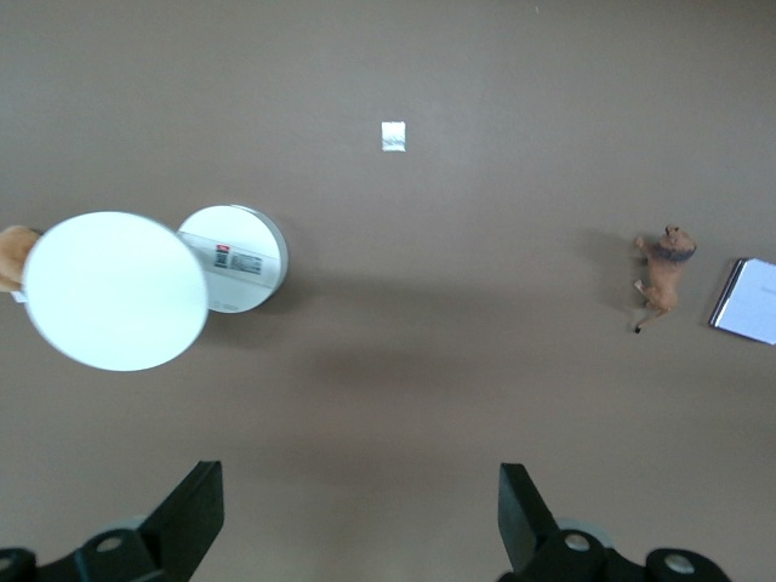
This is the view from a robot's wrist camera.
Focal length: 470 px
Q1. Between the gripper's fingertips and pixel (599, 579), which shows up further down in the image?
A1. Pixel (599, 579).

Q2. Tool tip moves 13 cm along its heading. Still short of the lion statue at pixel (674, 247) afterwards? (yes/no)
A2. Yes.

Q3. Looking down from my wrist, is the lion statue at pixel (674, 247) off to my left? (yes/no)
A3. No.

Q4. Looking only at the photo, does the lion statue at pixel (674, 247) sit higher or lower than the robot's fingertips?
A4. Higher.

